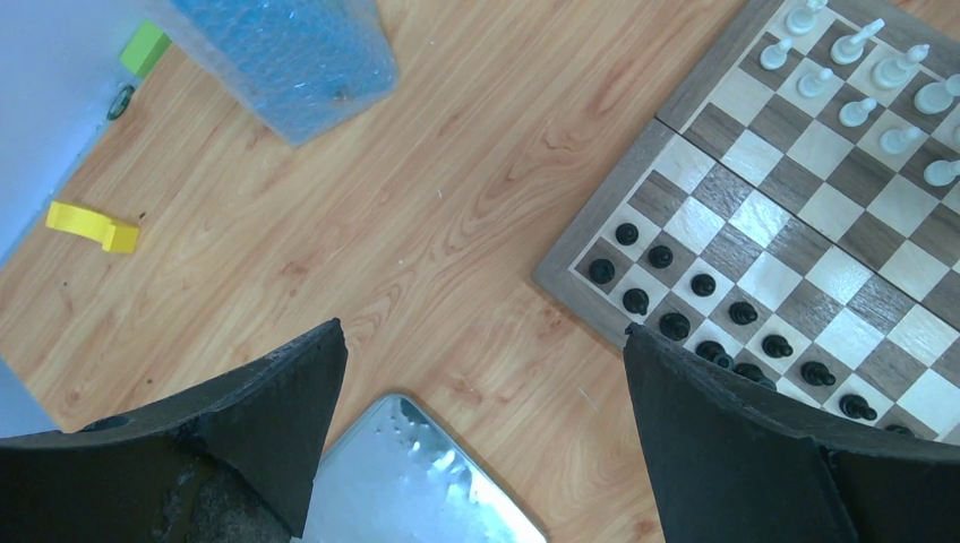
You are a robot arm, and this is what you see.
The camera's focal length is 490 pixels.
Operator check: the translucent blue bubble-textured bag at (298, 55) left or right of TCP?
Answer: left
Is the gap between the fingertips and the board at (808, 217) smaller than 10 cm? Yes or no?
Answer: no
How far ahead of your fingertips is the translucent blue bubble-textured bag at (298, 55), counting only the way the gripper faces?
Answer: about 235 mm
